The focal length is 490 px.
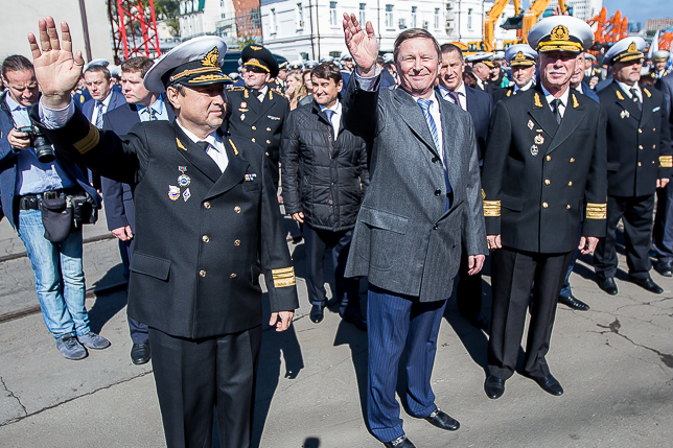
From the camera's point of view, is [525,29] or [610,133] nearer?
[610,133]

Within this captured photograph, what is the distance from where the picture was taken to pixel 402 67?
8.35ft

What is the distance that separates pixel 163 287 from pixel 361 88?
1351 millimetres

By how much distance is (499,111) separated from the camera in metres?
3.19

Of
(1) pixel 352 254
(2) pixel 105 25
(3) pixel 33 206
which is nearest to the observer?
(1) pixel 352 254

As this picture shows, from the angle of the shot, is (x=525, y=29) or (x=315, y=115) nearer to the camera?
(x=315, y=115)

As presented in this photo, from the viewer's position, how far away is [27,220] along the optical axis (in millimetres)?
3896

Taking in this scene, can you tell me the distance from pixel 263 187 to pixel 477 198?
1.31m

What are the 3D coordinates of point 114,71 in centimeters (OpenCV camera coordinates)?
(-263, -183, 590)

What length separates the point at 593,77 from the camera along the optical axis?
12.3m

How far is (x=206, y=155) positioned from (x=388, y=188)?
1006 mm

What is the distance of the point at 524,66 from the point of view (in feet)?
15.8

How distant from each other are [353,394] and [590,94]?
4003 millimetres

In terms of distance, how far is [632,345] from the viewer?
13.1ft

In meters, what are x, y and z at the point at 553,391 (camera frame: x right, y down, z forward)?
(1.52, 1.16, 3.48)

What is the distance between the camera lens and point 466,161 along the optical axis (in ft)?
9.37

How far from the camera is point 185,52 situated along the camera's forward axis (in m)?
2.34

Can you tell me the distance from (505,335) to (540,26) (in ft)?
7.33

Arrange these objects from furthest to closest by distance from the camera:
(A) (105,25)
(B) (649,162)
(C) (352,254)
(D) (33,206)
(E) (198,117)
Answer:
(A) (105,25)
(B) (649,162)
(D) (33,206)
(C) (352,254)
(E) (198,117)

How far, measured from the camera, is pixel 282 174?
4.64 meters

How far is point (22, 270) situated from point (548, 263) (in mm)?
5940

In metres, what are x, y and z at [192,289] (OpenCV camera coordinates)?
(-0.67, 0.30, 2.38)

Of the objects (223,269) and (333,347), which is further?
(333,347)
